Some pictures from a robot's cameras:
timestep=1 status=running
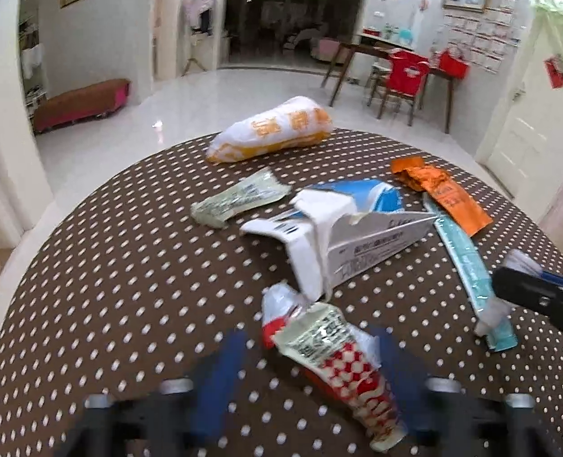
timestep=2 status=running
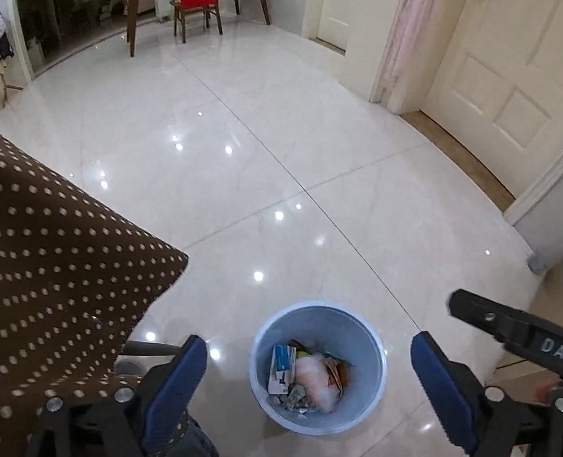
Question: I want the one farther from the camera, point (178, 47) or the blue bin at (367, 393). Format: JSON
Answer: {"answer": "point (178, 47)"}

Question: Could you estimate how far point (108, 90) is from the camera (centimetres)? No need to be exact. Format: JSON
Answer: {"answer_cm": 156}

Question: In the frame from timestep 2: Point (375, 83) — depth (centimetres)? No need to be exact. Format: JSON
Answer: {"answer_cm": 137}

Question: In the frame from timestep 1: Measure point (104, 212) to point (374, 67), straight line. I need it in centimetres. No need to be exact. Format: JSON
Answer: {"answer_cm": 406}

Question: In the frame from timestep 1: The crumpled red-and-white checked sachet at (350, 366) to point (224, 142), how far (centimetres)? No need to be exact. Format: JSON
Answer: {"answer_cm": 21}

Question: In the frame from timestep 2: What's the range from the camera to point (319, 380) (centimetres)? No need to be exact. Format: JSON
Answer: {"answer_cm": 57}

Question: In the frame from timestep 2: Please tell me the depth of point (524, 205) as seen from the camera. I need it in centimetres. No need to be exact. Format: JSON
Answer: {"answer_cm": 94}

